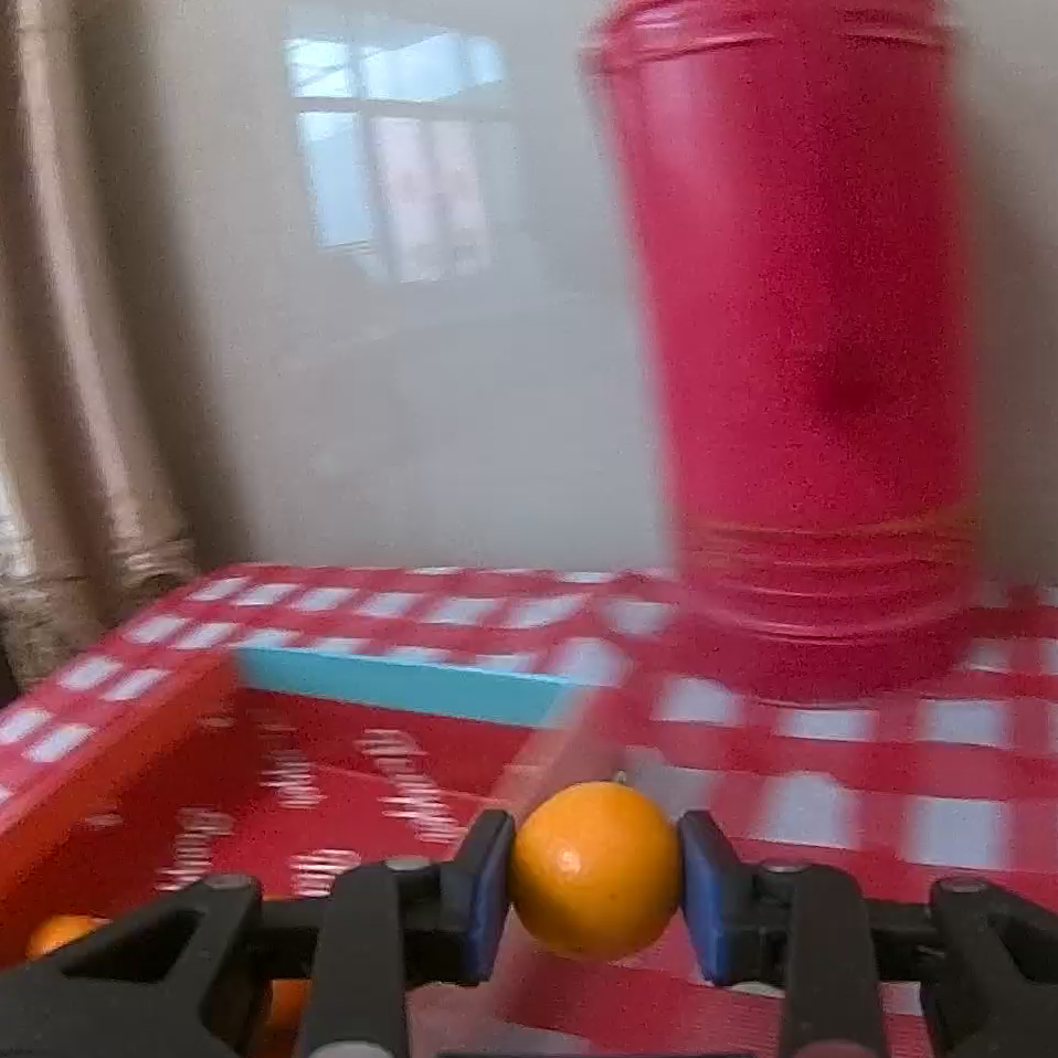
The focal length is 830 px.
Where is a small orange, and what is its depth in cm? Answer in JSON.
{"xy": [595, 859], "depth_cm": 11.4}
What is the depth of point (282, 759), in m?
0.342
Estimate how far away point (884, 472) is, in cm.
29.0
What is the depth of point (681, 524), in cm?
35.4
